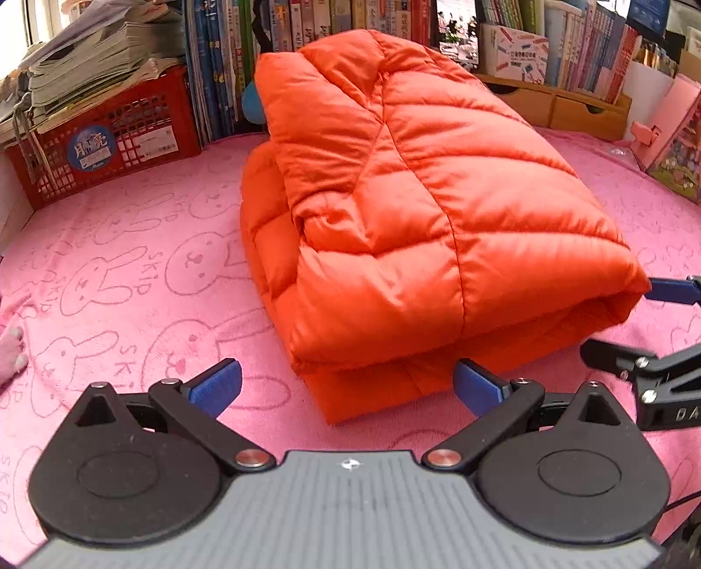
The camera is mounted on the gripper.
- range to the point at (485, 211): 5.7 in
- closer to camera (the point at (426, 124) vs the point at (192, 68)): the point at (426, 124)
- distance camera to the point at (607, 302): 6.2 in
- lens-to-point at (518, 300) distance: 5.3 in
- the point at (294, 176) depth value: 7.1 in
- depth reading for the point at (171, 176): 14.3 in
